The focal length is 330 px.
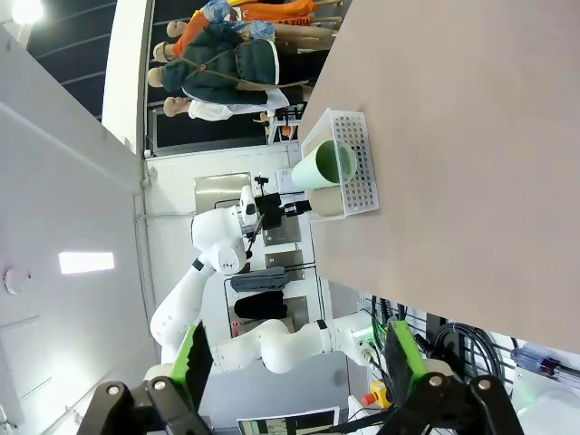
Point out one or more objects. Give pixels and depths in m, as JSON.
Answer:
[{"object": "basket", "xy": [362, 163], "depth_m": 0.597}]

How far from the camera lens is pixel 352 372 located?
3.796 meters

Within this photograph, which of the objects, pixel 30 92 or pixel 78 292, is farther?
pixel 78 292

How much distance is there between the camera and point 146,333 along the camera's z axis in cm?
376.0

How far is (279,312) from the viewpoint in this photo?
4.141 m

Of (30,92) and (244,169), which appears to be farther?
(244,169)

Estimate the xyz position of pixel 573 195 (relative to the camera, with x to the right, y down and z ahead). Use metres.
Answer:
(0.230, -0.029, 0.198)

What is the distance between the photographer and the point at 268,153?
14.655ft

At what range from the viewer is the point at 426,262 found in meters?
0.460

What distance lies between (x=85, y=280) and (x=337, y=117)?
2774 mm

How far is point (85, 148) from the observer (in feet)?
8.399

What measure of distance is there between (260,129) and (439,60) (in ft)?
14.393

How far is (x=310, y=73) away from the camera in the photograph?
2.098 metres

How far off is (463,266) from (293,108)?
3.048 m

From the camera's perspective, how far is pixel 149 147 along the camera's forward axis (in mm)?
4297

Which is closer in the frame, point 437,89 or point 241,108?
point 437,89

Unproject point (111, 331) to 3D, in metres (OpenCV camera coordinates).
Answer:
(-1.790, 0.995, 2.817)

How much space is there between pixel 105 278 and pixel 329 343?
272.5 cm
